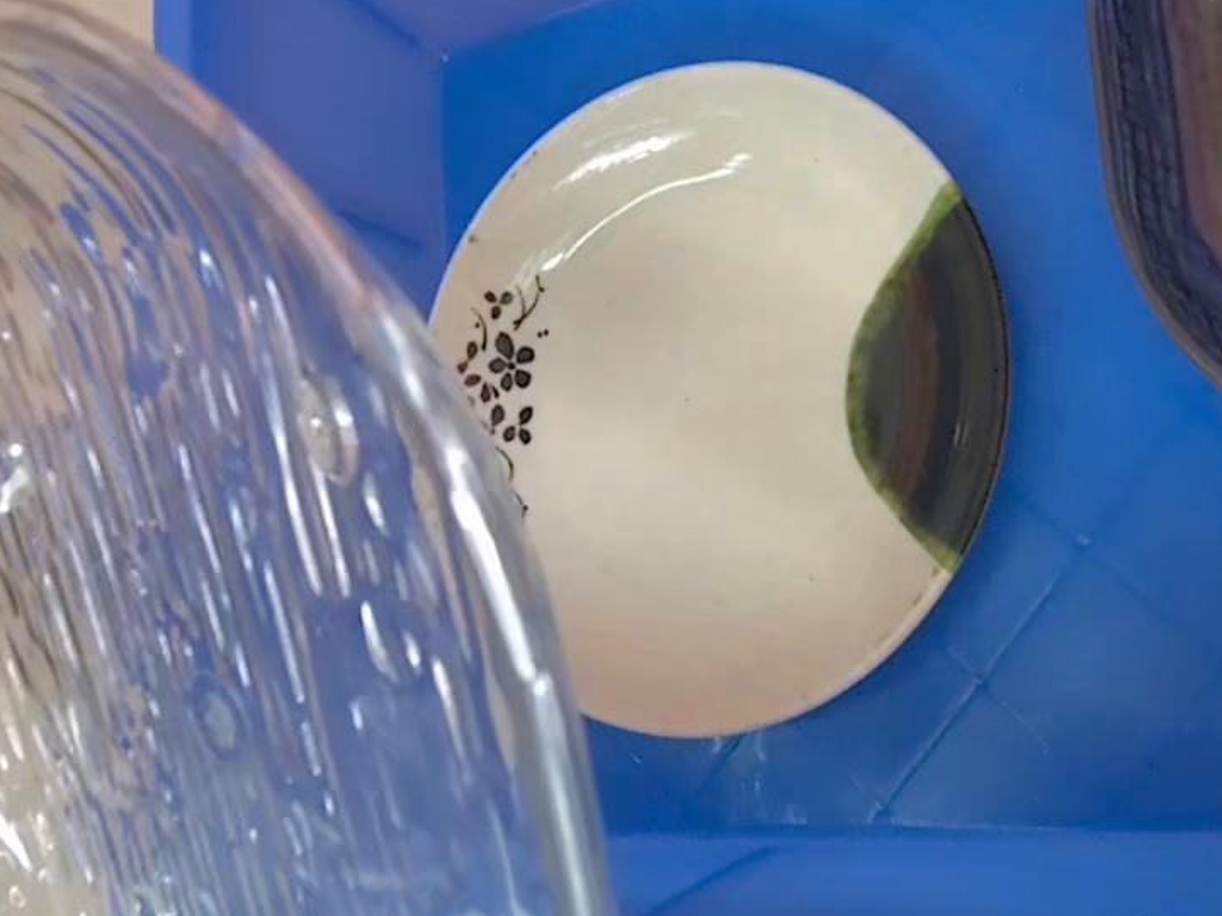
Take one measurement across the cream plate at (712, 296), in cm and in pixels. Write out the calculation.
True size: about 14.7 cm
Opposite edges: (628, 86), (861, 675)
Size in pixels = sqrt((861 - 628)^2 + (675 - 86)^2) = 633 px
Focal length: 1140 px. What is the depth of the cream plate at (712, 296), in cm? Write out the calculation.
Depth = focal length * true size / size in pixels = 1140 * 14.7 / 633 = 26.5 cm
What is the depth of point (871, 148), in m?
0.262
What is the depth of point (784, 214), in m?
0.275
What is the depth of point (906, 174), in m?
0.257
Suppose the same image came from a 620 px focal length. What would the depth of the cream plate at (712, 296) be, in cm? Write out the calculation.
Depth = focal length * true size / size in pixels = 620 * 14.7 / 633 = 14.4 cm
